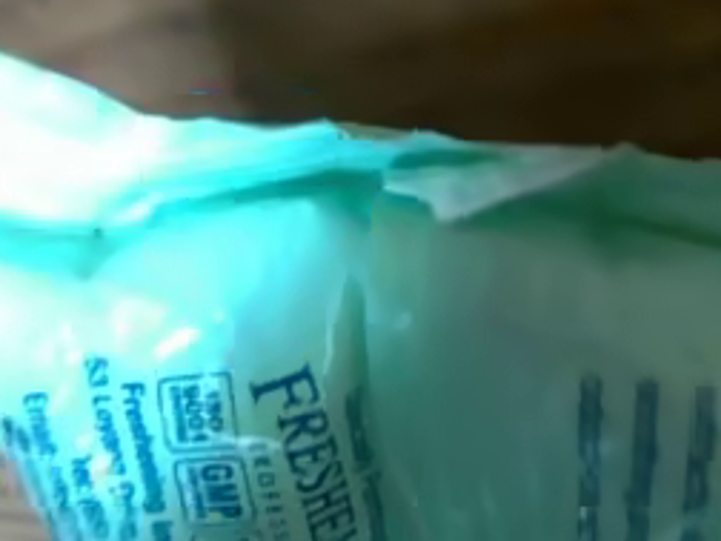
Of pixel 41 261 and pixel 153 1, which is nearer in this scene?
pixel 41 261

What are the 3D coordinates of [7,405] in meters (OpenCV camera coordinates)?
(-0.024, 0.009, 0.068)

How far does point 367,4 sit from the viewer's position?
3.23 inches

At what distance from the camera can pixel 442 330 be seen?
64 millimetres

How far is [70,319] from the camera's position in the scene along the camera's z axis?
0.224 feet

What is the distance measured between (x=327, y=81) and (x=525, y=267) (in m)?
0.033

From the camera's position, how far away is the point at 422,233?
6.8 cm

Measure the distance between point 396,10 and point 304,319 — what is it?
0.099 ft

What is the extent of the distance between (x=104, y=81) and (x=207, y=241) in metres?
0.036

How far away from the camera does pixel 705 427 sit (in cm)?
5.6

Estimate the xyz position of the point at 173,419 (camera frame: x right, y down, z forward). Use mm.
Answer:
(-12, 10, 65)

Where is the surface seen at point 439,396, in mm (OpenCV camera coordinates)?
(6, 9, 64)

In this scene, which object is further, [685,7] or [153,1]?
[153,1]

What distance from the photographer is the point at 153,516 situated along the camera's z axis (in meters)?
0.065

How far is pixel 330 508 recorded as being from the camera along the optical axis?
6.5cm

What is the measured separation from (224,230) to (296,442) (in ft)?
0.055

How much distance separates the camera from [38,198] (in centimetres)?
7.4

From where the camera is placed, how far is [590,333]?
5.9 centimetres

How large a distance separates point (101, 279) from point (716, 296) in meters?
0.043

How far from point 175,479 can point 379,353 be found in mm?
16
